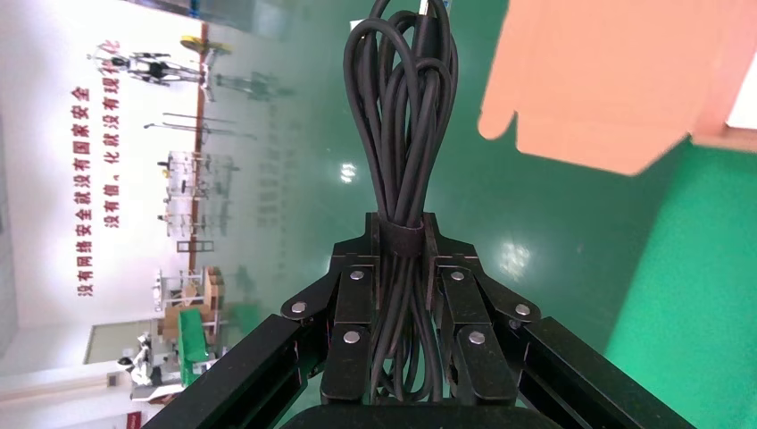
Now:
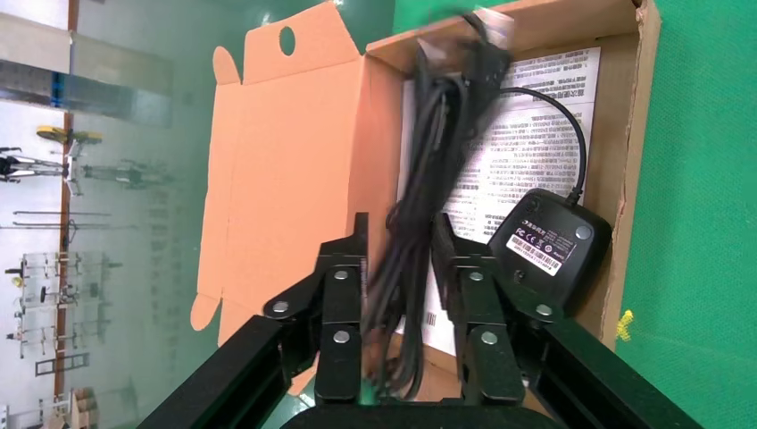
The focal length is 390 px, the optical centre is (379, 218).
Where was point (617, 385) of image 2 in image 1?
on the gripper
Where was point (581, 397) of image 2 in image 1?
on the gripper
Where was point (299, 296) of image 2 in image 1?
on the gripper
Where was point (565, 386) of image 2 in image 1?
on the gripper
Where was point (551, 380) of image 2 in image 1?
on the gripper
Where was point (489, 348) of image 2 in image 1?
on the gripper
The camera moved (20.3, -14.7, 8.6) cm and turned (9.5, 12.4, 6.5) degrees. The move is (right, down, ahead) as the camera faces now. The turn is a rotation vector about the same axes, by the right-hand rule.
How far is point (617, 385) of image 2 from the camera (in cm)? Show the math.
In image 1: it moves with the camera, so can't triangulate
Depth ≈ 8.1 cm
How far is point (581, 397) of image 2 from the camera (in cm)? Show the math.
In image 1: it moves with the camera, so can't triangulate
Depth ≈ 8.8 cm
